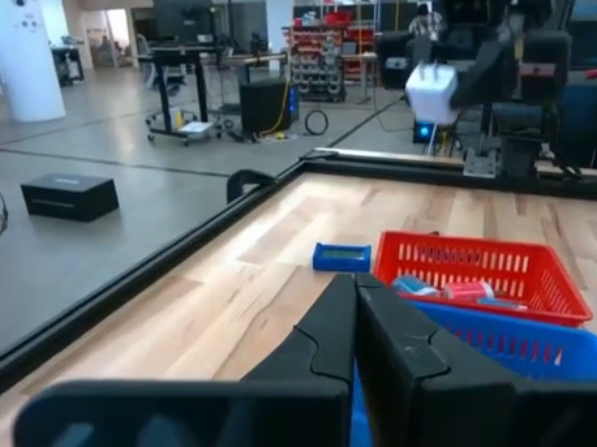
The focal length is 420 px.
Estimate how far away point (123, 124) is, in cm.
526.0
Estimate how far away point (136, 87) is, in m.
6.402
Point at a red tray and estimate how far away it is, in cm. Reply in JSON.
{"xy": [518, 266], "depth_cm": 38.3}
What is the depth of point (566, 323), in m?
0.283
